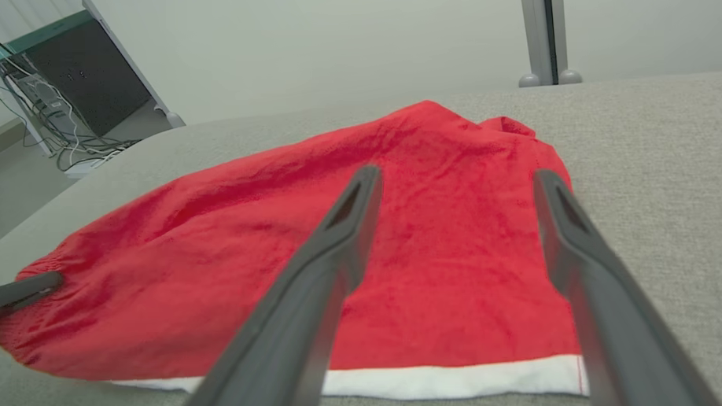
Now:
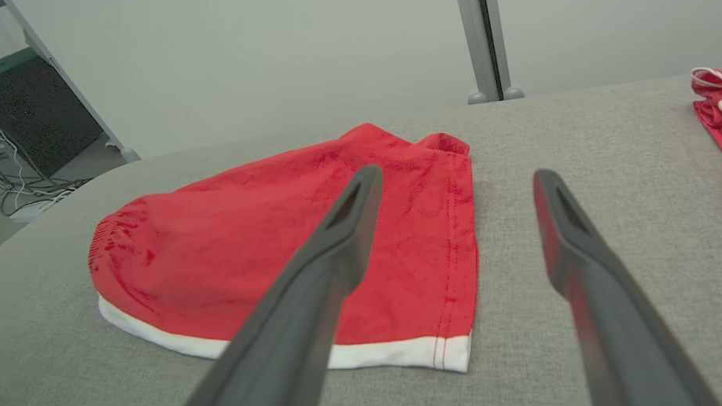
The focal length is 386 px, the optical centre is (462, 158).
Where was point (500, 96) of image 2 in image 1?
[555, 79]
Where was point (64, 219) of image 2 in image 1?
[104, 184]
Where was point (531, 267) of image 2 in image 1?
hidden
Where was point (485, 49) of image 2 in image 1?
[542, 26]
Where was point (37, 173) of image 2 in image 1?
[90, 132]
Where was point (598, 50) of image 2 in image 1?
[671, 32]
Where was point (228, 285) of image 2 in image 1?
[264, 283]
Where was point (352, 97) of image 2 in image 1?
[396, 72]
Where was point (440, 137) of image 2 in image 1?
[502, 121]
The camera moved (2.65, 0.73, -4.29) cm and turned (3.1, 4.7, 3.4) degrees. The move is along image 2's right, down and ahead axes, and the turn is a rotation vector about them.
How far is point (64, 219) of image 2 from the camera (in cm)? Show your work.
Match in image 1: (104, 184)
Lens distortion: too large to triangulate
Depth: about 47.1 cm
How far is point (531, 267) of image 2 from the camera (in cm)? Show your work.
Match in image 1: hidden, so can't triangulate
Depth: about 23.5 cm
